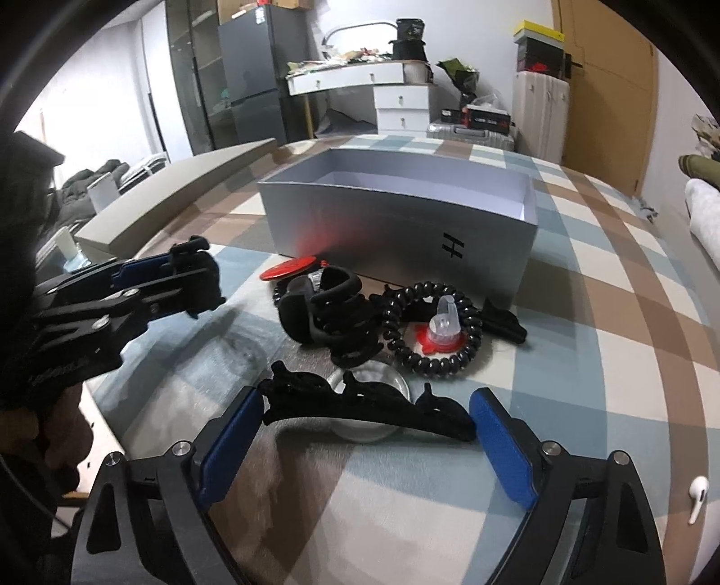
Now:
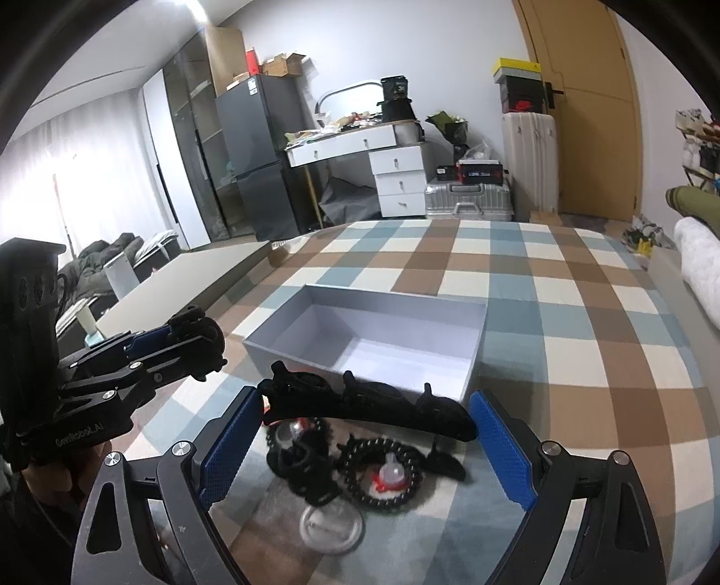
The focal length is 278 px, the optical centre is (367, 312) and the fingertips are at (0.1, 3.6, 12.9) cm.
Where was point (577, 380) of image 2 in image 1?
[605, 278]
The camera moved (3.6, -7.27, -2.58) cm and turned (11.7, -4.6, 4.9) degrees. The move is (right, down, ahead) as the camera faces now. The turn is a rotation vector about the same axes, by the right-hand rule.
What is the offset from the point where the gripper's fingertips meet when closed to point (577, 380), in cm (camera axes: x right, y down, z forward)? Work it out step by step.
In image 1: (605, 278)
Lens distortion: too large to triangulate
Estimated depth ≈ 18.8 cm
Right of the camera ≈ 18.4 cm
Down from the camera ≈ 5.9 cm
From the fingertips = (right, down, depth) − fingertips = (18.4, 5.9, 18.8) − (0.1, 3.6, 12.9) = (18.3, 2.3, 5.9) cm
If I closed now, would that point be between the fingertips? no
